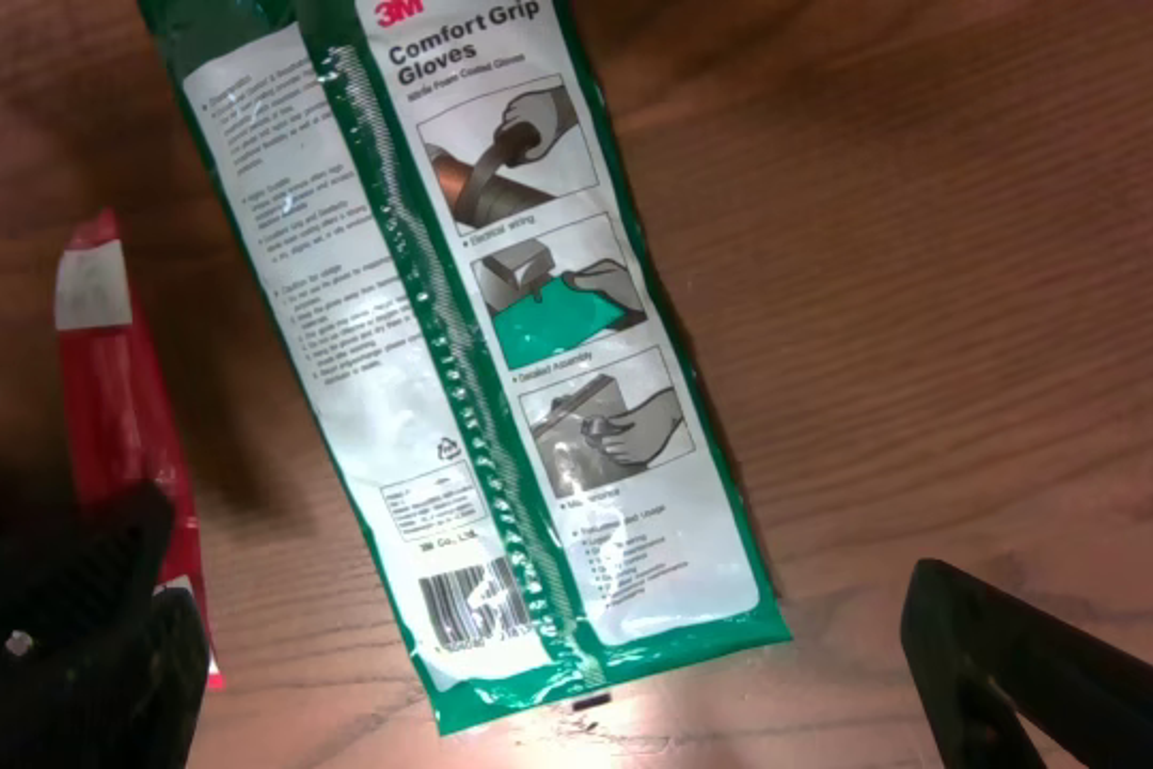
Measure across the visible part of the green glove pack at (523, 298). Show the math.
Real span: about 12.9 cm
Opposite edges: (299, 379), (645, 255)
Span in pixels = sqrt((645 - 299)^2 + (379 - 255)^2) = 368 px
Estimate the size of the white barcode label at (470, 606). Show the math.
Real span: about 3.5 cm
Opposite edges: (431, 618), (520, 593)
Span in pixels = sqrt((520 - 431)^2 + (618 - 593)^2) = 92 px
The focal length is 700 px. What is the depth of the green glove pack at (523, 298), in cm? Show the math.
Depth = focal length * real span / span in pixels = 700 * 12.9 / 368 = 24.5 cm
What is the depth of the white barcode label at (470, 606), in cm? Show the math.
Depth = focal length * real span / span in pixels = 700 * 3.5 / 92 = 26.6 cm
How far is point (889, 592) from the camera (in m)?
0.25
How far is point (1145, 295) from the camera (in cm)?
23.0
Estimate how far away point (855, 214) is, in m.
0.23
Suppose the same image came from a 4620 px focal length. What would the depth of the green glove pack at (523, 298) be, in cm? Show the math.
Depth = focal length * real span / span in pixels = 4620 * 12.9 / 368 = 162.0 cm
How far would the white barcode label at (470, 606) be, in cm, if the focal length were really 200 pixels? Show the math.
Depth = focal length * real span / span in pixels = 200 * 3.5 / 92 = 7.6 cm
